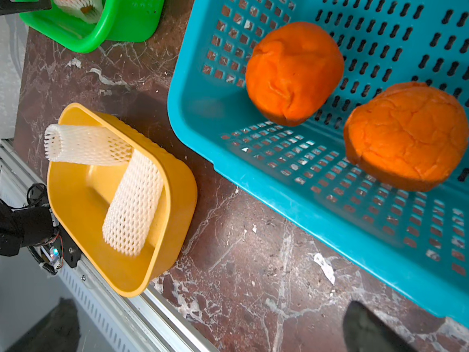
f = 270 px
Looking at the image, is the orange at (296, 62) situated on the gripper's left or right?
Going by the photo, right.
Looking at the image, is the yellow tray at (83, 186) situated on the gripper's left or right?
Going by the photo, left.
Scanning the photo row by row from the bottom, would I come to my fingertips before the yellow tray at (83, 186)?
Yes.
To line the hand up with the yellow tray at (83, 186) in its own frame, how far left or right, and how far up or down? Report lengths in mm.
It's 209 millimeters left and 157 millimeters down.
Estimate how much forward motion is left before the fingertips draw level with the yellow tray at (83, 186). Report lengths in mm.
318 millimeters.
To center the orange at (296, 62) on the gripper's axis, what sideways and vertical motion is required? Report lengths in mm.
The gripper should go 60 millimeters right and 56 millimeters up.
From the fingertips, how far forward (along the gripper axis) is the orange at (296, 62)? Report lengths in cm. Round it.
14 centimeters ahead.
